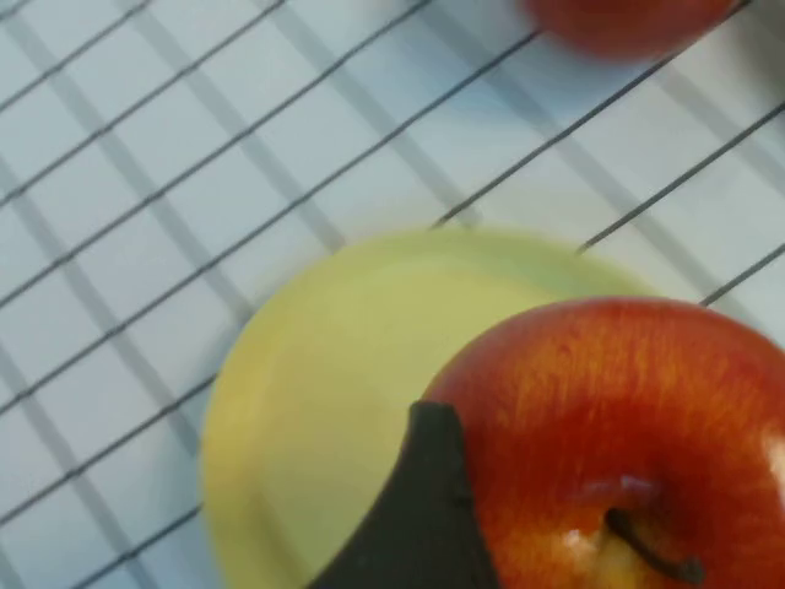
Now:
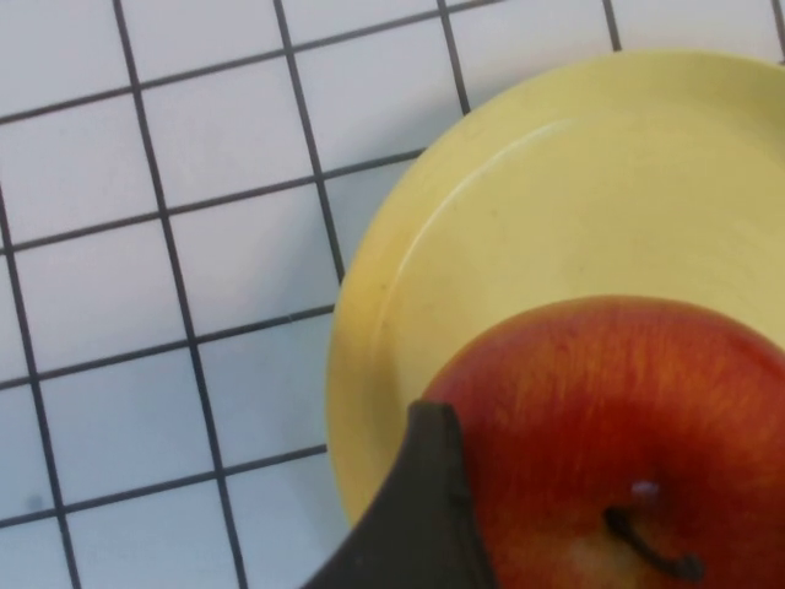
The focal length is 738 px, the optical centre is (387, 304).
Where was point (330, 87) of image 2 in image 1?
[153, 347]
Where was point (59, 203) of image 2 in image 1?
out of view
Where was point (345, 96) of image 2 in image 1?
[165, 349]
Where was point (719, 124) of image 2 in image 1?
[431, 269]
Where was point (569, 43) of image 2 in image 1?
[309, 248]
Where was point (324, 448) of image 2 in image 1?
out of view
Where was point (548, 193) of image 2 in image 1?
[330, 365]
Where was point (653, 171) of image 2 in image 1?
[399, 320]
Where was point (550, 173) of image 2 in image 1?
[325, 351]
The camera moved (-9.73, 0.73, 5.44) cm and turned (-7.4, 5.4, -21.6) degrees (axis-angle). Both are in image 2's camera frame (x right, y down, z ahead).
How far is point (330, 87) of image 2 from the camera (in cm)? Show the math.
In image 1: (153, 347)
Lens distortion: small
With the camera's turn undone = (153, 347) rotated by (7.4, -5.4, 21.6) degrees = (92, 147)
Parallax in x = 92 − 330 = -238 px
Pixels from centre = 92 − 387 = -295 px
Depth = (focal length × move right − pixels from centre × move ahead) / parallax = (738 × (-9.73) − (-295) × 5.44) / (-238) = (-7180.74 − (-1604.8)) / (-238) = -5575.94 / (-238) = 23.4 cm
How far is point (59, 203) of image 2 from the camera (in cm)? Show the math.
In image 1: out of view, so can't triangulate
Estimated depth ≈ 23.7 cm
